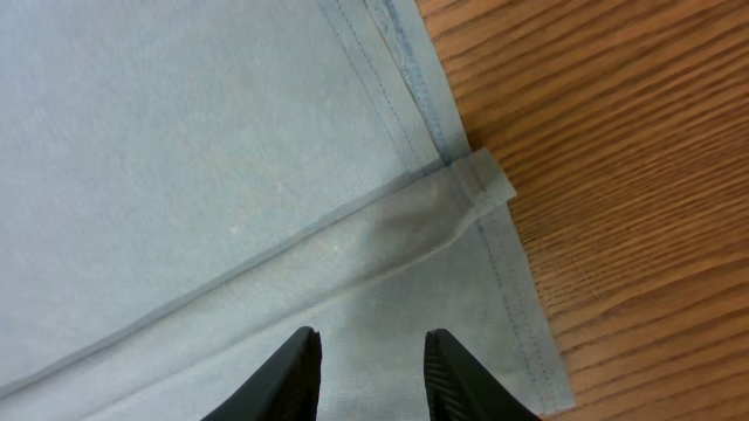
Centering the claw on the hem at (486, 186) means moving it 4.8 centimeters right and 1.3 centimeters up.
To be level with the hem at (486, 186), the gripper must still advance 7.9 centimeters.
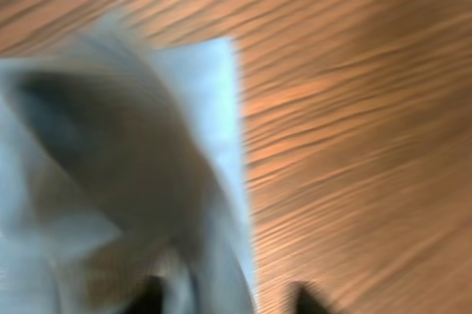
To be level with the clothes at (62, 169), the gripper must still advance 10.6 centimeters.
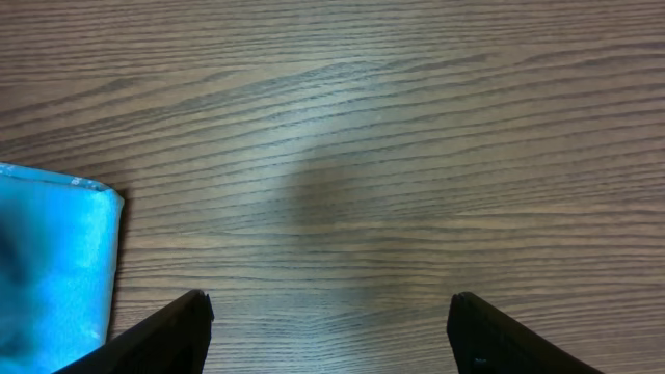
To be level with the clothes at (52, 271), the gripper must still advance 11.8 centimeters.
